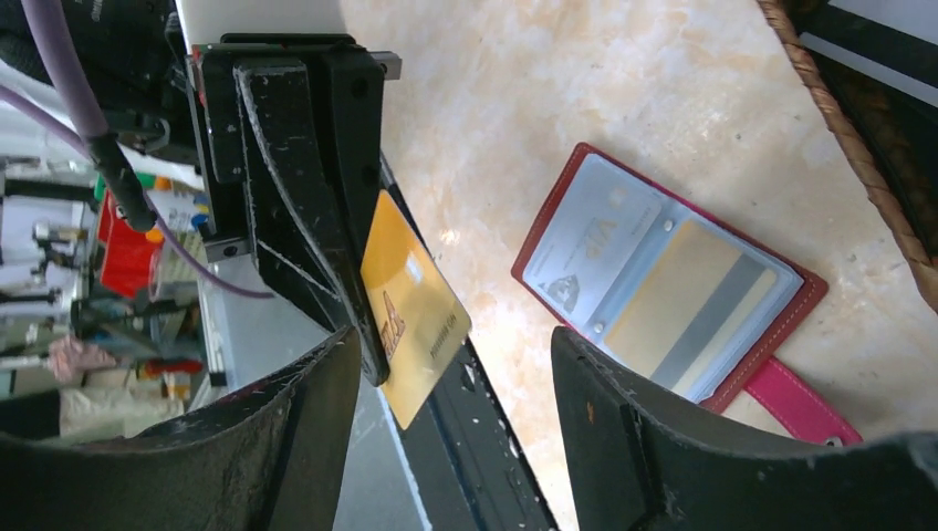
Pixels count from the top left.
How much further along its pointing direction must the tool tip go to reach the level of the red card holder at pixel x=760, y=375? (Unit: mm)
26
Euclidean distance, fingertips → the gold credit card at pixel x=421, y=315? (Unit: mm)
13
Which direction, left or right, aligns the end effector with the red card holder?
right
